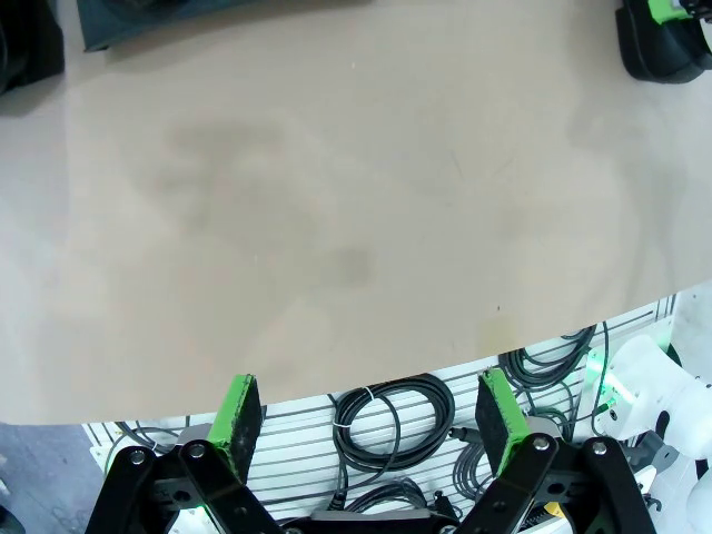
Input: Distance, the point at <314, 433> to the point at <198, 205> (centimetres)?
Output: 38.9
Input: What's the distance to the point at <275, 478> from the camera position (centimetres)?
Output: 56.9
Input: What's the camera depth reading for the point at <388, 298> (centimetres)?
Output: 34.4
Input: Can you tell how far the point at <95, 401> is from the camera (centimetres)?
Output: 33.2
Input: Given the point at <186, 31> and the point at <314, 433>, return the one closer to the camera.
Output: point at <186, 31>
